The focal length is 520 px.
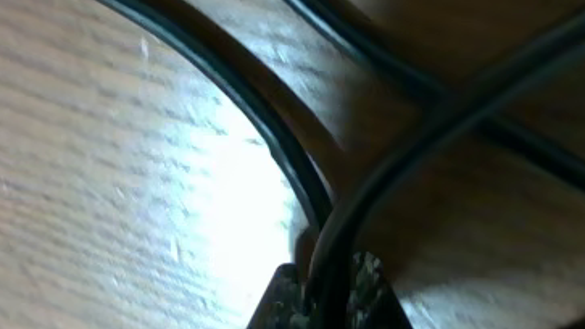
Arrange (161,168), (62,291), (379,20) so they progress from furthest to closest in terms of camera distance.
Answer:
(62,291) → (161,168) → (379,20)

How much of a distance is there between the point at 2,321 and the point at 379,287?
0.329ft

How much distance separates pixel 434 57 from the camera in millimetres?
79

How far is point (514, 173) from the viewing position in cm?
8.4

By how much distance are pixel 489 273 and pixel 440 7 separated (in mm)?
47

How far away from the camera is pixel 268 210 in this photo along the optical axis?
0.322 feet

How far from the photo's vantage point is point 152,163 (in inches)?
3.97

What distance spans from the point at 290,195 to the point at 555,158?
45 mm

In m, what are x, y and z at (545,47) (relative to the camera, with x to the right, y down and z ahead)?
(0.036, -0.017, 0.071)

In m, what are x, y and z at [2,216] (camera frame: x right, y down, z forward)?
(-0.063, 0.011, 0.117)

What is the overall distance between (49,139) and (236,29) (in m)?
0.046

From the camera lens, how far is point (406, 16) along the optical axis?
0.256 ft

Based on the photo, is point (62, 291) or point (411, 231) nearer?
point (411, 231)

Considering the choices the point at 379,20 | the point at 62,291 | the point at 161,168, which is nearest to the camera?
the point at 379,20

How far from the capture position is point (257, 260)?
0.340 ft

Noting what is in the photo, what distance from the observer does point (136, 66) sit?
0.306 feet

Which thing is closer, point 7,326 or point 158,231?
point 158,231

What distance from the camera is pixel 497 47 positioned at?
76 millimetres

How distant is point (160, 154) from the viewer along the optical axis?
0.327 feet

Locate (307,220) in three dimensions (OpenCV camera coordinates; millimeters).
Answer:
(3, 10, 96)
